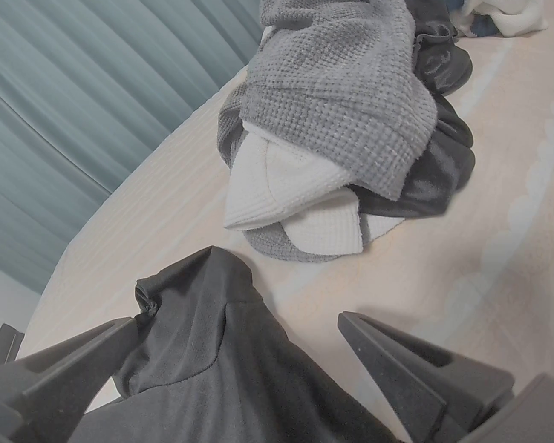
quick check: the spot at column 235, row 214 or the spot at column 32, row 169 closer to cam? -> Comparing the spot at column 235, row 214 with the spot at column 32, row 169, the nearer to the camera is the spot at column 235, row 214.
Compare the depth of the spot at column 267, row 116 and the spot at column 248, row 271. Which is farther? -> Of the spot at column 267, row 116 and the spot at column 248, row 271, the camera is farther from the spot at column 248, row 271.
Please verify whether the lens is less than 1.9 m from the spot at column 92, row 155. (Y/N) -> Y.
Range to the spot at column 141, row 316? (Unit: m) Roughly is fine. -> The camera sees the spot at column 141, row 316 at a depth of 0.18 m.
